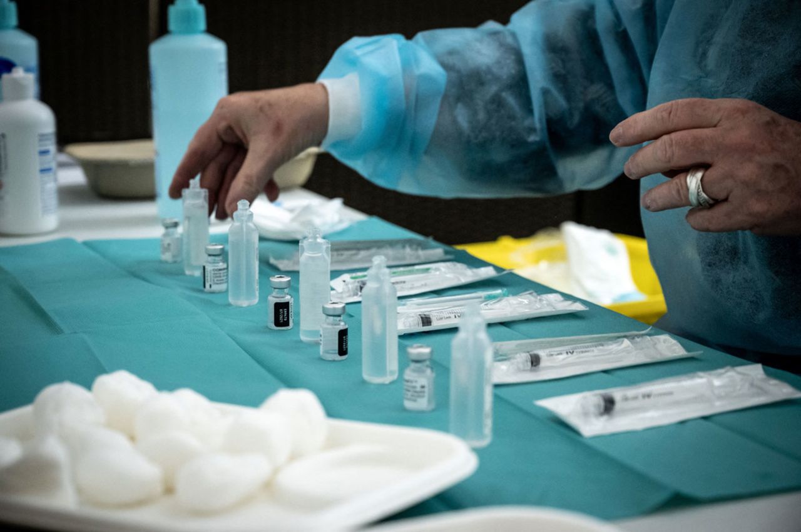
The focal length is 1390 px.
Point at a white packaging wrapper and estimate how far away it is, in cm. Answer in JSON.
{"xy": [579, 356], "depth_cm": 80.1}
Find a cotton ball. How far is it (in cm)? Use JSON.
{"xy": [220, 481], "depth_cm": 60.6}
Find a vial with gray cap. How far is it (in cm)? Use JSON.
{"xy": [419, 380], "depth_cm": 72.7}
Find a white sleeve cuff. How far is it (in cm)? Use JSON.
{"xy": [343, 108], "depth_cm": 109.4}
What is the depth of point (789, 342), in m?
0.94
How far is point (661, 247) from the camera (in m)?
1.03
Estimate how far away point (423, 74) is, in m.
1.11
